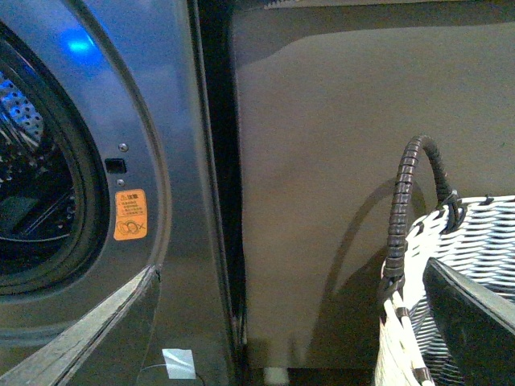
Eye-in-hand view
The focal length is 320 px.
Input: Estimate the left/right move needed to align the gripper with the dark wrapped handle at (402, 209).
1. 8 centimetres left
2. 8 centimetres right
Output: 2
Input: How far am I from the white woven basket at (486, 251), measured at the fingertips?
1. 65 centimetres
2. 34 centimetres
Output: 2
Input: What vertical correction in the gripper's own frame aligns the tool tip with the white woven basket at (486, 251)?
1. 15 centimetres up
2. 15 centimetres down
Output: 2
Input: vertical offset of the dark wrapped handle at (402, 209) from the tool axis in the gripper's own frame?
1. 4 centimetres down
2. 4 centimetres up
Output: 1
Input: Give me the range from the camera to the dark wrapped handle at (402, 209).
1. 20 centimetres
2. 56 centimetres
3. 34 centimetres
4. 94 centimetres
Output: 1
